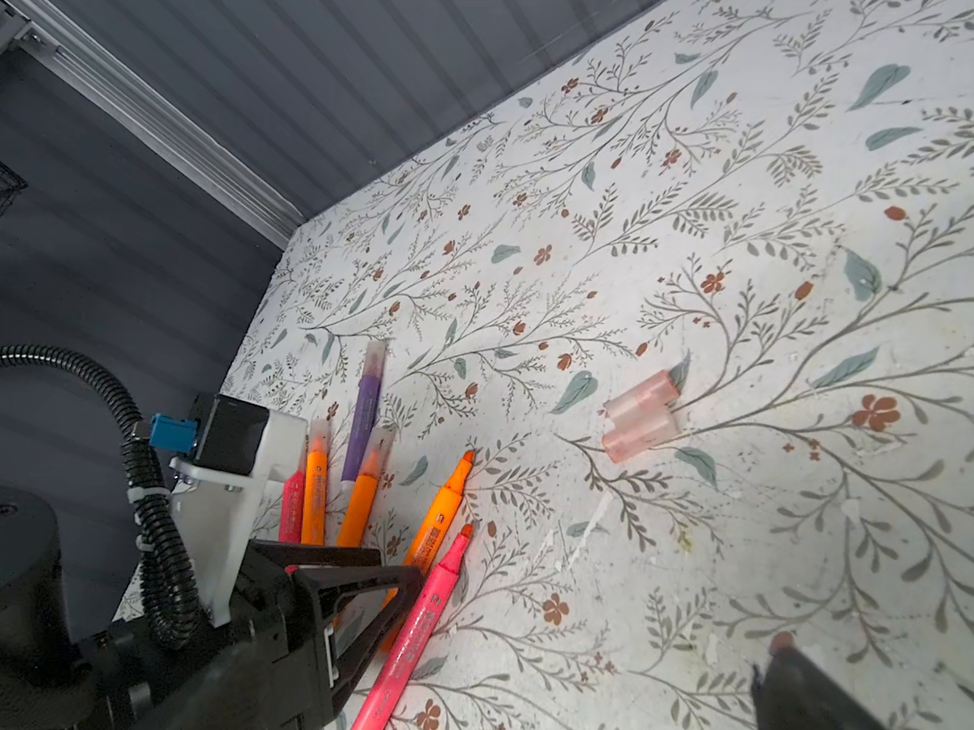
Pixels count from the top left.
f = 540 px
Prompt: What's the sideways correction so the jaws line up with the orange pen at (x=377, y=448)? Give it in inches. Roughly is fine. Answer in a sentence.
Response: To be in line with the orange pen at (x=377, y=448), the fingertips should slide 4 inches to the left.

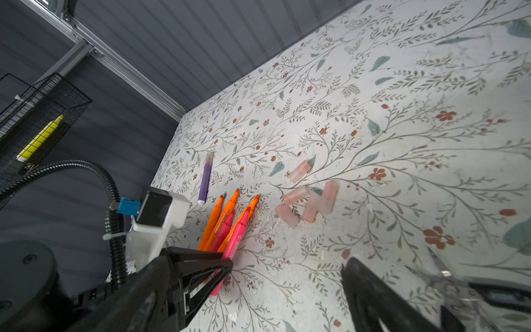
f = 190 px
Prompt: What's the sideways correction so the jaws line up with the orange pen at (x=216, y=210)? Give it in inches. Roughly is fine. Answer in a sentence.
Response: To be in line with the orange pen at (x=216, y=210), the fingertips should slide 3 inches to the left.

